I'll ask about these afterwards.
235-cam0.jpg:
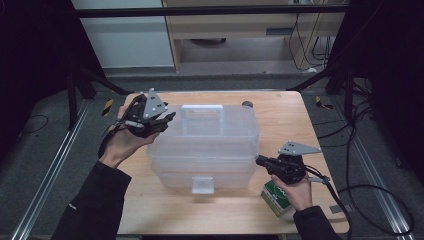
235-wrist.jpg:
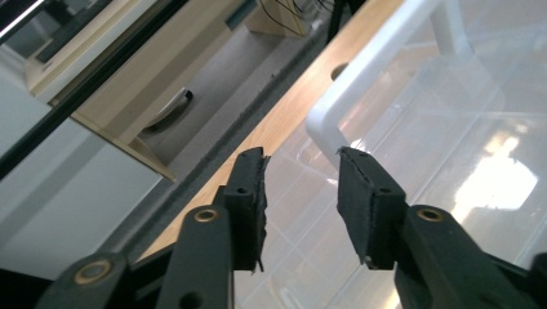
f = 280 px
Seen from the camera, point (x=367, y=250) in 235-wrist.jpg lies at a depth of 79 millimeters.
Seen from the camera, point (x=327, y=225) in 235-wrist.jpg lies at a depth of 375 millimeters.
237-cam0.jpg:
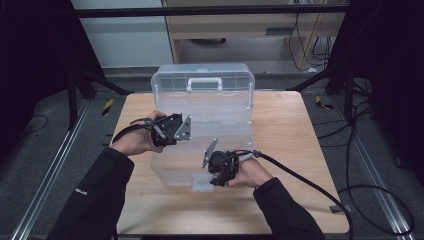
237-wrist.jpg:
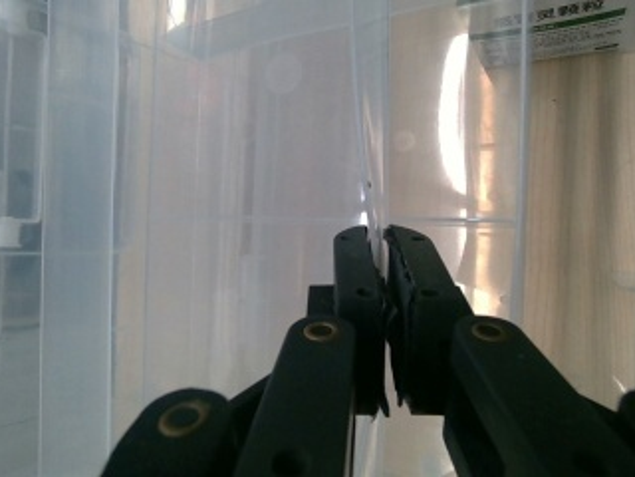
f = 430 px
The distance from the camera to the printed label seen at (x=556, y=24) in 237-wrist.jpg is 203 millimeters.
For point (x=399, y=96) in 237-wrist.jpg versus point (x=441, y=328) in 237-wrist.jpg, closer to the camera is point (x=441, y=328) in 237-wrist.jpg.
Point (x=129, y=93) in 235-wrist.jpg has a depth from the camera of 1274 millimeters.
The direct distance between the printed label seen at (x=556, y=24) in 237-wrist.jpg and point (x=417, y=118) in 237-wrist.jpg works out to 99 millimeters.
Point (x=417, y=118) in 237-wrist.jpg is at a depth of 286 millimeters.
